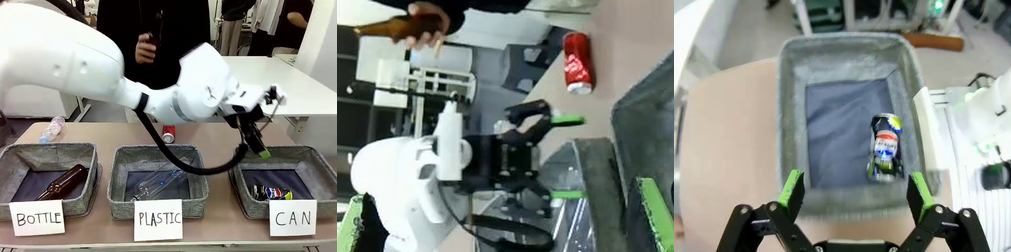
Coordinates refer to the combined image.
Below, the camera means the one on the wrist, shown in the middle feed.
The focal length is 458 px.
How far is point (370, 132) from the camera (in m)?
6.33
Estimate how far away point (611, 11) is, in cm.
87.2
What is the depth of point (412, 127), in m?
5.45
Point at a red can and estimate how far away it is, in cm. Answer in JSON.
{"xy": [576, 62], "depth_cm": 92.1}
